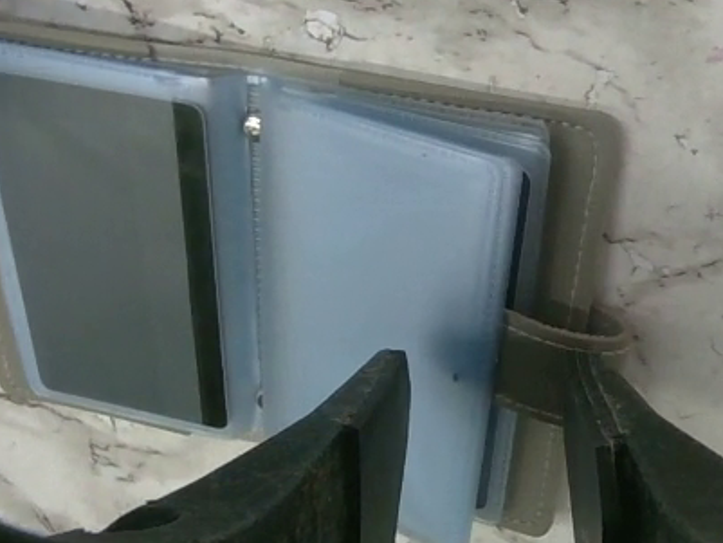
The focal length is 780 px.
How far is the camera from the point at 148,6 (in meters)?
0.183

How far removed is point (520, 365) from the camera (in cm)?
15.3

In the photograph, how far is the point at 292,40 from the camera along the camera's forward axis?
17.0 cm

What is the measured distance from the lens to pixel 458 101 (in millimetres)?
158

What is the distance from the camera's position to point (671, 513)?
0.068 metres

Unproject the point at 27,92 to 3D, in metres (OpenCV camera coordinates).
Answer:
(-0.070, -0.038, 0.185)

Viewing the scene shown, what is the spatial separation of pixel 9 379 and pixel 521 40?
6.82 inches

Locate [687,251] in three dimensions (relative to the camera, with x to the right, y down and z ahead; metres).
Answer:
(0.065, -0.004, 0.148)

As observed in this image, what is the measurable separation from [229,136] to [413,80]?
4.2cm

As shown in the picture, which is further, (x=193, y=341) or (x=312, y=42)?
(x=193, y=341)

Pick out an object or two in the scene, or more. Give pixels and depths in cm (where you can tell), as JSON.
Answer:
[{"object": "tab clasp", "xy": [556, 356]}, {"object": "open grey folding wallet", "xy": [114, 248], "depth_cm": 19.5}]

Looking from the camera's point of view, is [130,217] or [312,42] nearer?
[312,42]

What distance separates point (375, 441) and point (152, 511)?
37mm

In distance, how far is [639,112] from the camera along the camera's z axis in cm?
14.2

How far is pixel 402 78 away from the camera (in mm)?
162

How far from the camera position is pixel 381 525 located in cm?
11.6

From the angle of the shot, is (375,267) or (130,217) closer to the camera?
(375,267)
